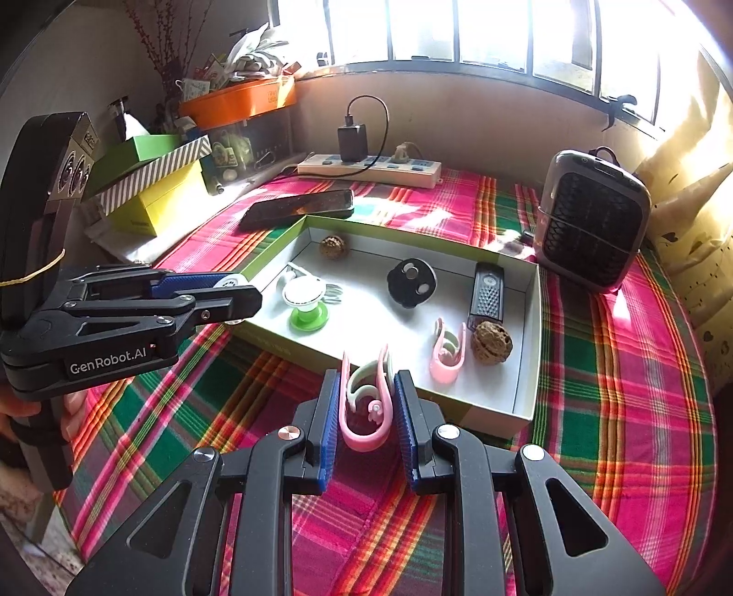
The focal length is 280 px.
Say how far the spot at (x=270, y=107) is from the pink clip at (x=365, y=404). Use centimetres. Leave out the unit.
60.7
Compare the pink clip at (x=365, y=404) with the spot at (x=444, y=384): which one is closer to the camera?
pink clip at (x=365, y=404)
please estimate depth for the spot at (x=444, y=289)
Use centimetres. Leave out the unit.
24.7
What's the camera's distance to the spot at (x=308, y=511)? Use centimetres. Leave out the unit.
13.3
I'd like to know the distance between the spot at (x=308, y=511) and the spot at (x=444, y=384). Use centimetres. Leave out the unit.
12.3
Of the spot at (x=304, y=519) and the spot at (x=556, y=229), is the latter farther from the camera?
Yes.
